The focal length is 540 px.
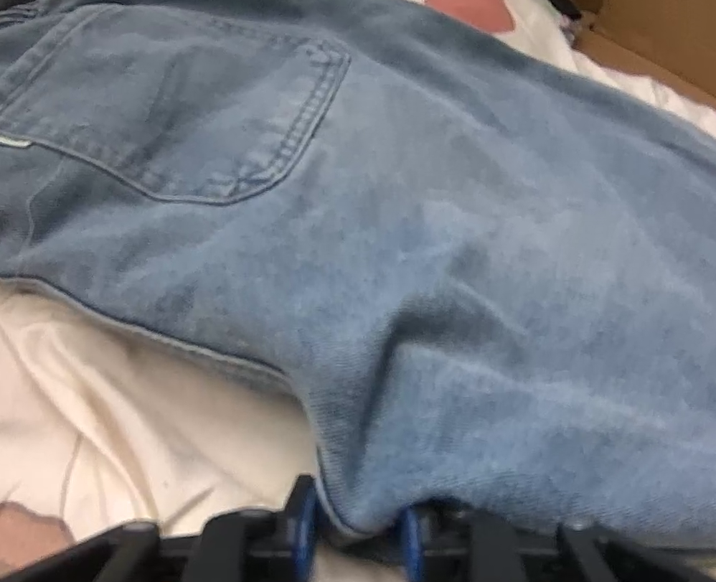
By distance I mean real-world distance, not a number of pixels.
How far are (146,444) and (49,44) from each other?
0.21m

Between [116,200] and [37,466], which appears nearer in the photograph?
[37,466]

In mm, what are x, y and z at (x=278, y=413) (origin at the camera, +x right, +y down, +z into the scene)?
(-24, 37, 157)

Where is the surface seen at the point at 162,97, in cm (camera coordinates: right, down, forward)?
(-8.3, -8.5, 20.7)

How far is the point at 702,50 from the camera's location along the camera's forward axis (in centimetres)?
47.6

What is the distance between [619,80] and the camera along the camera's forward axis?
35.9 centimetres

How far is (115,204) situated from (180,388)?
7.9 centimetres

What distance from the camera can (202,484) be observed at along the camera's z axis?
141 mm

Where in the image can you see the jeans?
(429, 260)

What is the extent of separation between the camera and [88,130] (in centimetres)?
19.4

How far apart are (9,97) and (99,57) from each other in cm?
4.6

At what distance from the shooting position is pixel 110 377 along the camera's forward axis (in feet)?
0.53

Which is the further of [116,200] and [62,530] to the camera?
[116,200]

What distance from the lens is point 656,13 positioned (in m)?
0.49

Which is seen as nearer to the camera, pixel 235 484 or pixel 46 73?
pixel 235 484

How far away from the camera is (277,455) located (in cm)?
14.8

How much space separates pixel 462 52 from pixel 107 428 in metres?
0.25

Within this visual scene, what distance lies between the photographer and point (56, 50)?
8.29 inches
